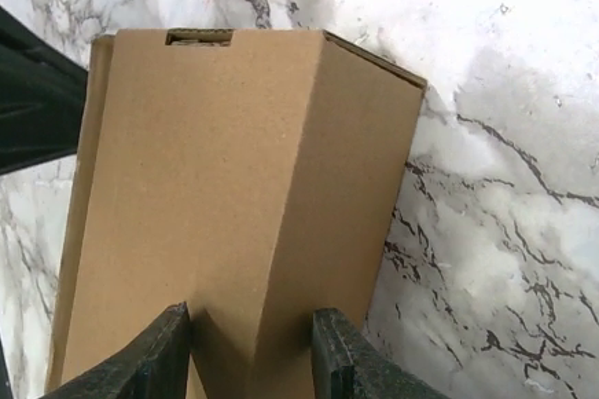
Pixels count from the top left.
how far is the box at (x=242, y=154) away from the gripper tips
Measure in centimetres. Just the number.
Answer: 4.4
